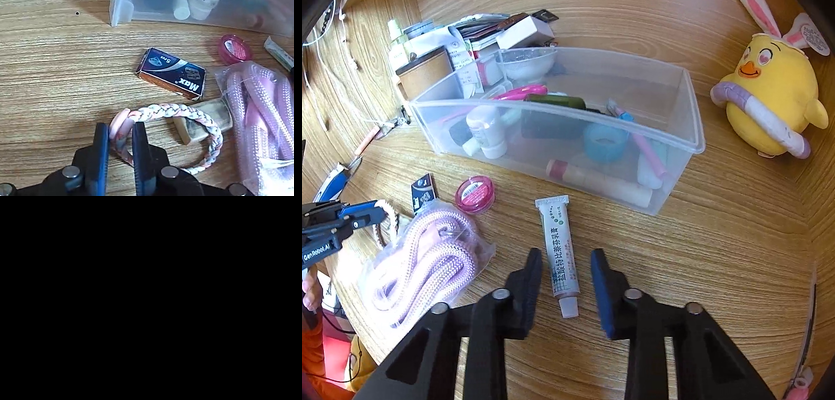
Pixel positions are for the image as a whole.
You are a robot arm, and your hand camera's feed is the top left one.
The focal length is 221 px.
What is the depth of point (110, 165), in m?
0.120
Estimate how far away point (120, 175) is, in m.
0.117
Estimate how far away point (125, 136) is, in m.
0.121
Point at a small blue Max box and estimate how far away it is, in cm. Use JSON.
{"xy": [171, 73], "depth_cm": 15.7}
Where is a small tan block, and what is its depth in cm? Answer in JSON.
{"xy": [198, 128], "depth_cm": 12.9}
